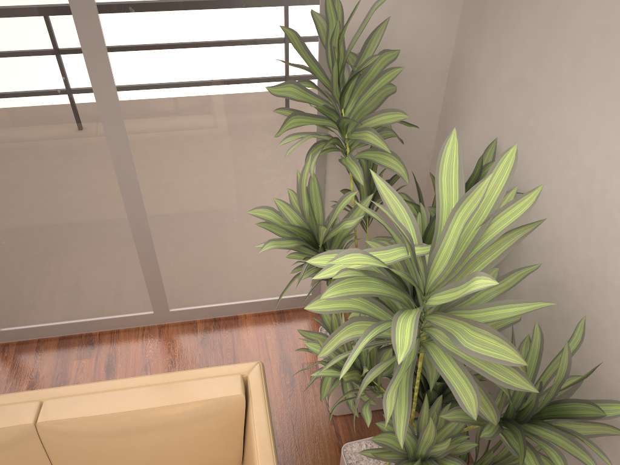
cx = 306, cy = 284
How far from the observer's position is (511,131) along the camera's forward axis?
2.12 meters

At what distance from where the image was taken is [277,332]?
3.46m

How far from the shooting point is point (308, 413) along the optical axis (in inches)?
119

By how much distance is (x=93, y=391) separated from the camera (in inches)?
85.8

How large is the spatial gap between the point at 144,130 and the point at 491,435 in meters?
2.03

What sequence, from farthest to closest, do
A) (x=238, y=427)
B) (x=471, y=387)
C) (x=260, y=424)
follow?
(x=238, y=427)
(x=260, y=424)
(x=471, y=387)

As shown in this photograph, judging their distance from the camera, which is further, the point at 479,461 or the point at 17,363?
the point at 17,363

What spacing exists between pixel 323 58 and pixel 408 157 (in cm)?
76

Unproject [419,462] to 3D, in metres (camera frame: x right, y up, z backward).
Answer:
(0.36, -0.57, -1.71)

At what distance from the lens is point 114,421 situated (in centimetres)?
207

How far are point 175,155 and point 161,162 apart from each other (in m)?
0.08

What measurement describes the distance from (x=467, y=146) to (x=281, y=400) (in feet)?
5.58

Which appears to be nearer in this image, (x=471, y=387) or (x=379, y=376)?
(x=471, y=387)

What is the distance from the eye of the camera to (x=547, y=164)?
6.29 ft

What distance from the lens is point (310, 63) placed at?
6.63 feet

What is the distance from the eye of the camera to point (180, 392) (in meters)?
2.15

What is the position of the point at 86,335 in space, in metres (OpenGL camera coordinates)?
(-1.41, -0.33, -3.42)

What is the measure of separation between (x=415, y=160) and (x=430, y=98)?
359 mm

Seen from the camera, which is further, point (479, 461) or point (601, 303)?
point (479, 461)

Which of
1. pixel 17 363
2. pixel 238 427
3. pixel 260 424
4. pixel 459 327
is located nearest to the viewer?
pixel 459 327

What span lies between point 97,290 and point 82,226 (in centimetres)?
48

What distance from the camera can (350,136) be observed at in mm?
2126

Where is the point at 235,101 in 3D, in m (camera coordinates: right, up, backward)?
(-0.33, 0.87, -2.53)
